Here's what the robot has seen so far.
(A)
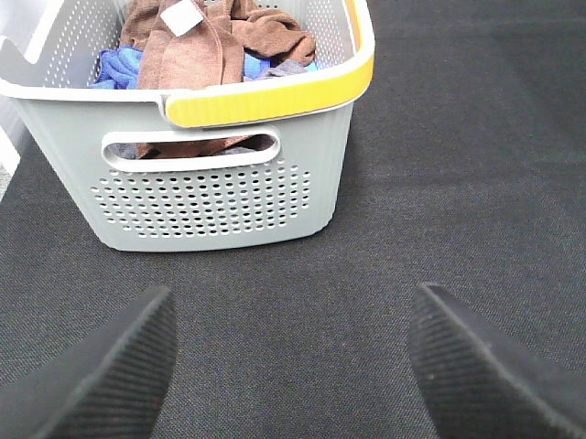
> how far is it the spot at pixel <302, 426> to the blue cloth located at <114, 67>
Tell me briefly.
I'd say 39.1 cm.
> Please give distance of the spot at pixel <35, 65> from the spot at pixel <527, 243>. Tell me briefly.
45.1 cm
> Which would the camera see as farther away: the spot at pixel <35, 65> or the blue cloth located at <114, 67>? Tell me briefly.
My answer is the blue cloth located at <114, 67>.
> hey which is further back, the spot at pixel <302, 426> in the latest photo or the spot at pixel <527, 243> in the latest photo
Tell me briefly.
The farther one is the spot at pixel <527, 243> in the latest photo.
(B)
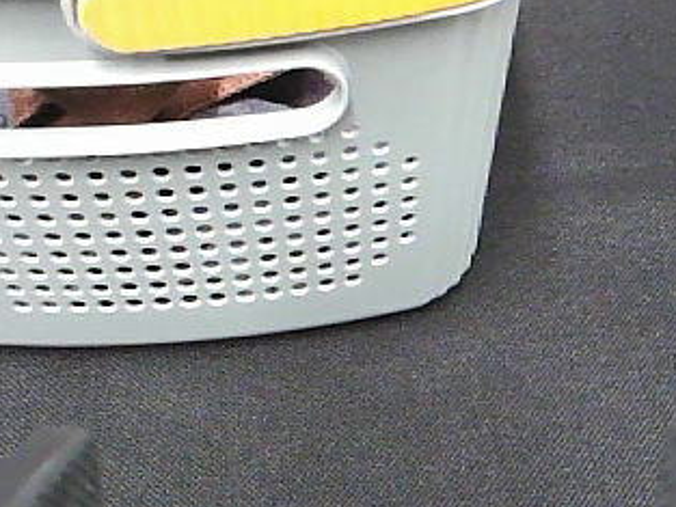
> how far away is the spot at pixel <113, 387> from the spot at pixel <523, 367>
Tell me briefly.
Estimated: 15.8 cm.
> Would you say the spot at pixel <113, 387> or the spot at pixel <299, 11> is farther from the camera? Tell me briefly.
The spot at pixel <113, 387> is farther.
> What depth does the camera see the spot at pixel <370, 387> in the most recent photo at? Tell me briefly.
Depth: 40.9 cm.
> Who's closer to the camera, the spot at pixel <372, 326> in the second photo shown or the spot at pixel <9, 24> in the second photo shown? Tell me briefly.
Closer: the spot at pixel <9, 24> in the second photo shown
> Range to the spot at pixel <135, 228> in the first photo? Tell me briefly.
38.2 cm from the camera.
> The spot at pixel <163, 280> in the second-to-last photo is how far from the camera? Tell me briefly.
The spot at pixel <163, 280> in the second-to-last photo sits about 40.1 cm away.
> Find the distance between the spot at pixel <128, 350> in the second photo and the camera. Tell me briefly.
It's 42.3 cm away.
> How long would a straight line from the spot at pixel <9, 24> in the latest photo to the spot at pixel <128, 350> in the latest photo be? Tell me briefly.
Roughly 17.0 cm in a straight line.
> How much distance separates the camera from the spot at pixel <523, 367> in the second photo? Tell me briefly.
Close to 41.2 cm.
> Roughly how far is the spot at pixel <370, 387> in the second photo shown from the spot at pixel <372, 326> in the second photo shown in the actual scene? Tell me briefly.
Looks like 2.8 cm.
